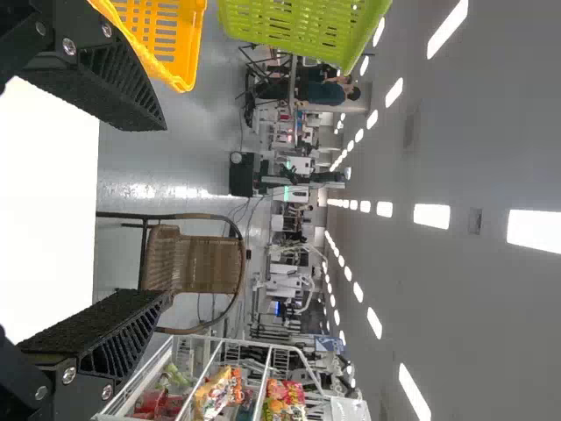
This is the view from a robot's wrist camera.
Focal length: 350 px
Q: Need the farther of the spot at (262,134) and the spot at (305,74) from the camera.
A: The spot at (262,134).
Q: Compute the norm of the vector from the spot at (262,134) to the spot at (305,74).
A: Around 165 centimetres.
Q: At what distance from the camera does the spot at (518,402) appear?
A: Around 258 centimetres.
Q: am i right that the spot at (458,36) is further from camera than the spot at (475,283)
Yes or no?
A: Yes.
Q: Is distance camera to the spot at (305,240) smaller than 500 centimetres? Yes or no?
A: No.
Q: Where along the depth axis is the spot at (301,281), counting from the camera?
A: Around 820 centimetres.
